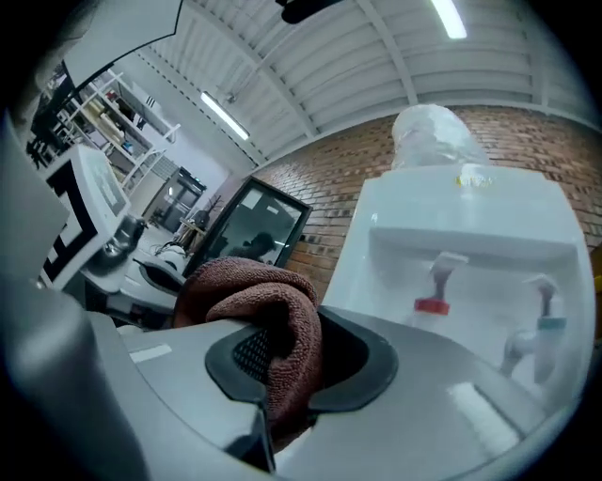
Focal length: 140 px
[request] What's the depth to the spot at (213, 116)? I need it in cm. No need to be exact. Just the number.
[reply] 226
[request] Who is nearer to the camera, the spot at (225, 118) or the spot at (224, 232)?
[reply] spot at (224, 232)
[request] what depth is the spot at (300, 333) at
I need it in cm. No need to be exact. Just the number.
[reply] 8
